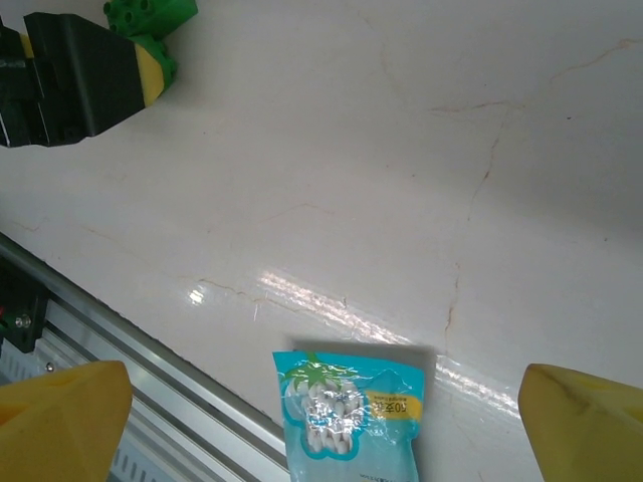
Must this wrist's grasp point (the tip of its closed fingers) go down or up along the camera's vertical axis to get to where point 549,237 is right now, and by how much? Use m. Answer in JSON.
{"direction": "up", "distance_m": 0.035}

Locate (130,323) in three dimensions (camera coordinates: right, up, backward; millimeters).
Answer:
(-156, -68, -323)

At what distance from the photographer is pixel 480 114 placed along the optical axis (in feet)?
0.641

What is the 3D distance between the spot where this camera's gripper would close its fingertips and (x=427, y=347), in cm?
13.7

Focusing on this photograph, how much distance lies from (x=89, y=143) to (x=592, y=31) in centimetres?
34.6

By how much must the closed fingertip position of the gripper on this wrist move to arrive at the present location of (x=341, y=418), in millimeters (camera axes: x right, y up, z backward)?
(11, -67, -130)

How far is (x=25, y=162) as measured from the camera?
36.6 cm

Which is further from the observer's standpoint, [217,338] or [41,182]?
[41,182]

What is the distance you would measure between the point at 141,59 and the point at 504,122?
20.6 cm

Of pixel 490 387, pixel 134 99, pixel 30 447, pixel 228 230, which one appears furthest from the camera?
pixel 228 230

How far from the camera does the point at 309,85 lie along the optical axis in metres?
0.234

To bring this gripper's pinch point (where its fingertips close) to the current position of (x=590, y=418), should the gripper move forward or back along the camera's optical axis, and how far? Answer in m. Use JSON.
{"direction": "back", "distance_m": 0.022}

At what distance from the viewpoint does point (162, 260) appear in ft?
0.978

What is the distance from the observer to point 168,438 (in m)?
0.312

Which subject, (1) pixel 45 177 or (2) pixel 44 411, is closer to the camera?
(2) pixel 44 411

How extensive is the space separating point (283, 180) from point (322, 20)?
0.312 ft

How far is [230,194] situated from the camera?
0.871ft

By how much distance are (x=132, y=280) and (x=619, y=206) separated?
32.0 centimetres

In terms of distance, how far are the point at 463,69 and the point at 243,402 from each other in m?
0.249

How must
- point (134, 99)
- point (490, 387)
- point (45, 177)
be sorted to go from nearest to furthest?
point (490, 387), point (134, 99), point (45, 177)

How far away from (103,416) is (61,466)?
0.53 inches

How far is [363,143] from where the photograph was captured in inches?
8.77

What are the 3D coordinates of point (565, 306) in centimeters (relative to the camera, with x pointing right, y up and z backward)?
(11.7, -3.1, -18.6)

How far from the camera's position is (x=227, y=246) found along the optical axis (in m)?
0.270

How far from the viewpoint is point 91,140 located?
1.061 feet

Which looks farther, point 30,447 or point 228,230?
point 228,230

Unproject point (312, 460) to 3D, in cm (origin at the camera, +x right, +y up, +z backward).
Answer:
(-0.4, -13.1, -23.4)
